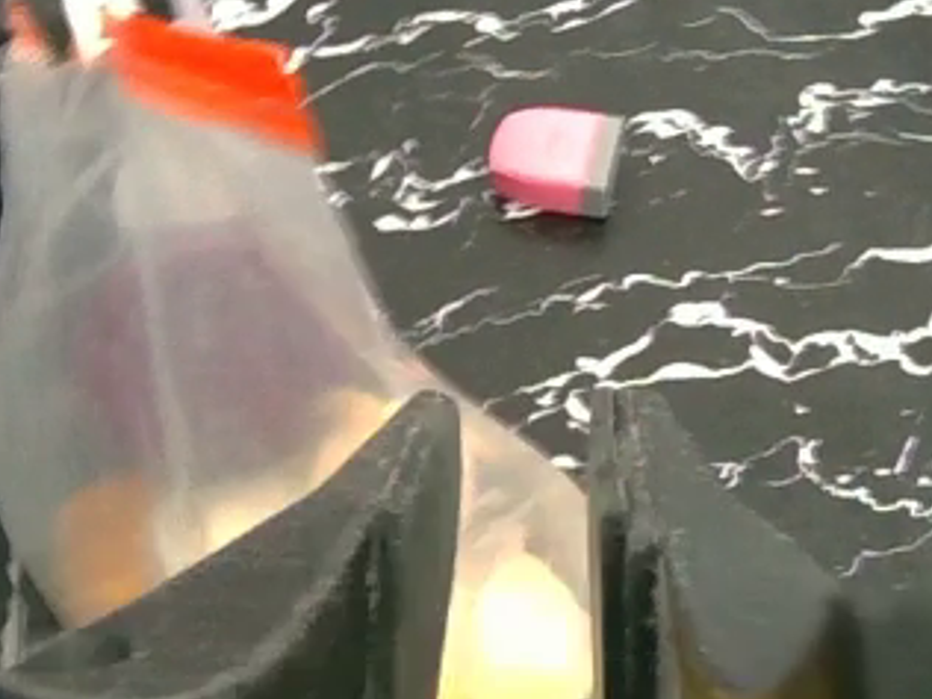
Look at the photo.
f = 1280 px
- For my lab report, what is the width of the small pink block (millimetres)? Number only.
= 54
- depth from camera for the small pink block
Report lengths in millimetres. Number only.
= 531
